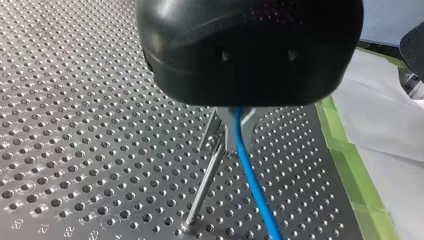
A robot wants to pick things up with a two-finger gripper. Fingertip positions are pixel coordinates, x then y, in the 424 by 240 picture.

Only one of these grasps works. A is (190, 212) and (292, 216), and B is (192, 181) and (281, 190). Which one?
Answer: B

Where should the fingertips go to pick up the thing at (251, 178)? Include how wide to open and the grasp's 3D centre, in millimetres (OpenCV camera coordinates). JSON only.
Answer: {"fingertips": [[207, 212], [276, 155]], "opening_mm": 69, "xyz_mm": [18, 29, 177]}

